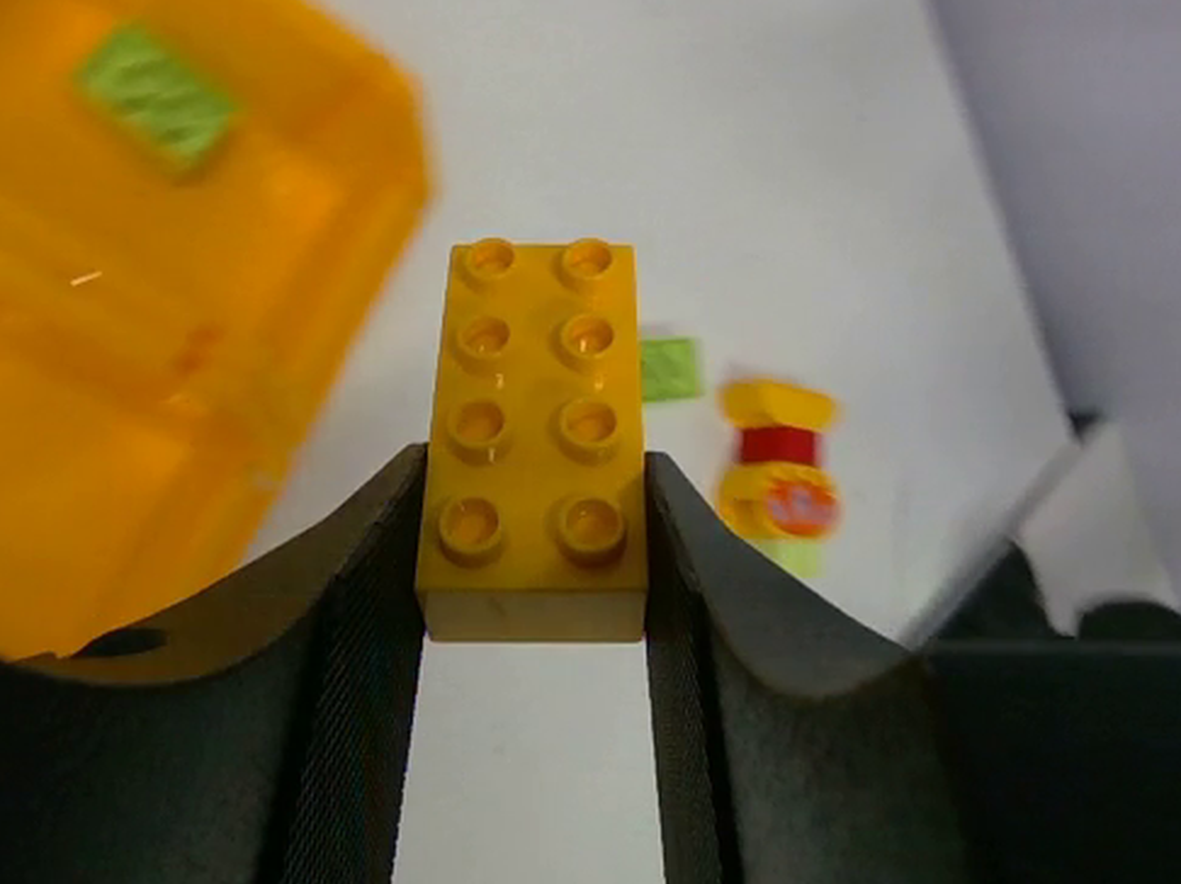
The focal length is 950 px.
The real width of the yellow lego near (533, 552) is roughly 3.1 centimeters.
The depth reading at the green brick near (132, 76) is 32.8 centimeters.
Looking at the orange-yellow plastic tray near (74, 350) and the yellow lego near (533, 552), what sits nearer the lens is the yellow lego.
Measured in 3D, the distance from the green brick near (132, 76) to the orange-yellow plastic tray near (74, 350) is 11.2 centimeters.
